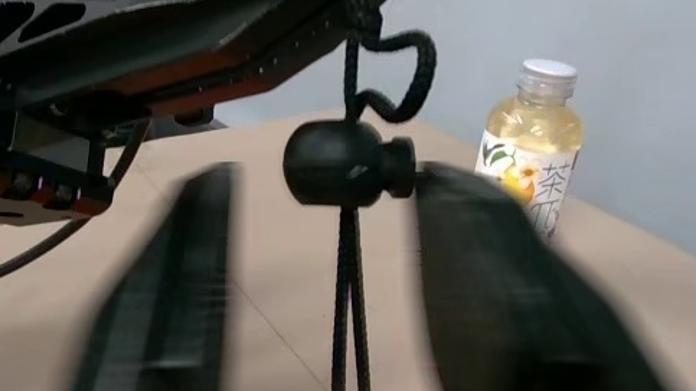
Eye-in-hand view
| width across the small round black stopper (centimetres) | 1.4 |
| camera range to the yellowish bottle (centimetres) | 40.3 |
